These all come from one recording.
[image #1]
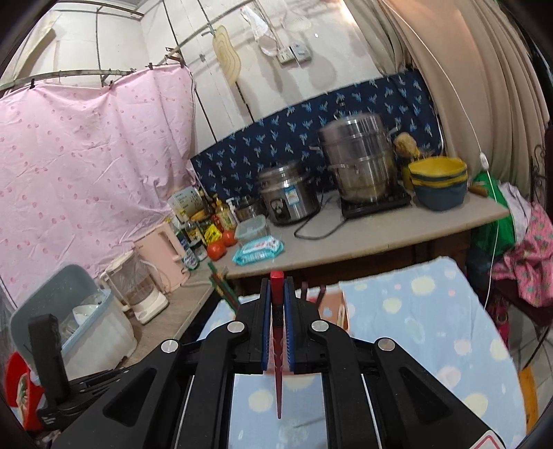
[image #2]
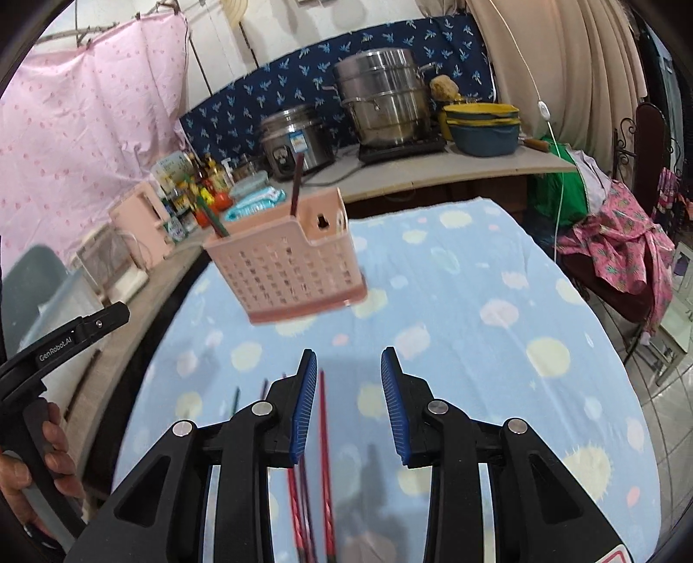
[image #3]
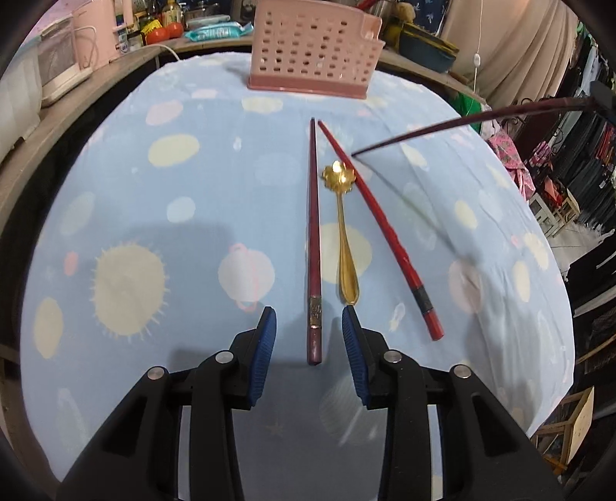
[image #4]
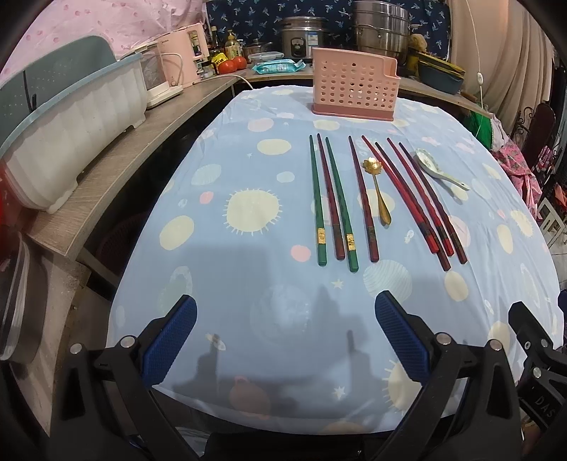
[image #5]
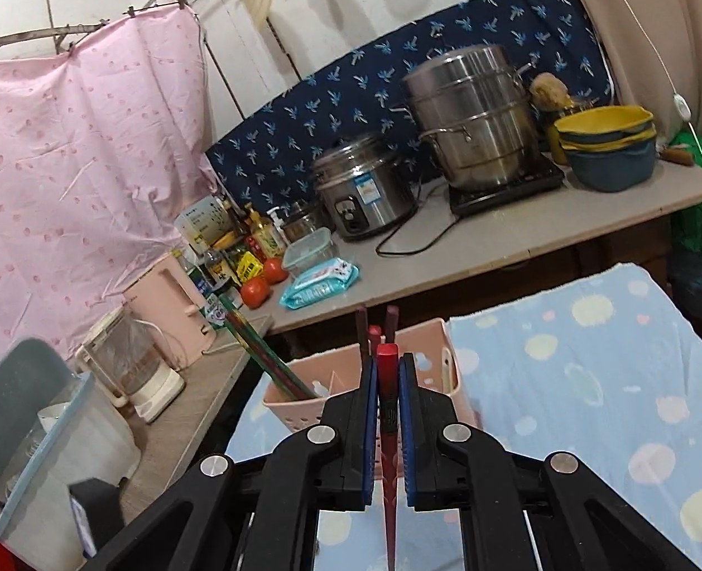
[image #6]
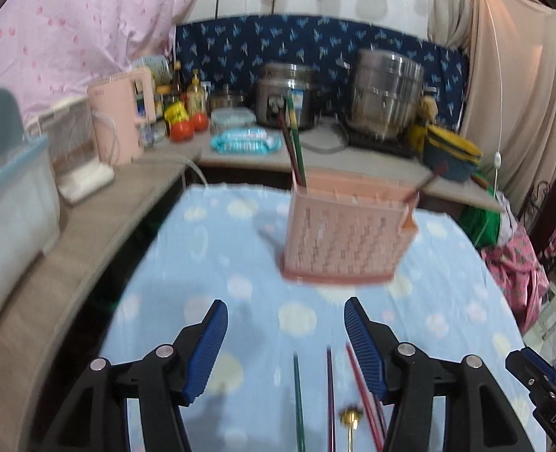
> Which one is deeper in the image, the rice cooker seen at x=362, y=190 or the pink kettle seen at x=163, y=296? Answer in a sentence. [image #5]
My answer is the rice cooker.
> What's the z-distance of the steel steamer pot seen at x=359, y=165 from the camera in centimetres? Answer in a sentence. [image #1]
Its depth is about 69.6 cm.
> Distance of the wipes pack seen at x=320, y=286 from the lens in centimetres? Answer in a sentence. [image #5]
It's 77.2 cm away.
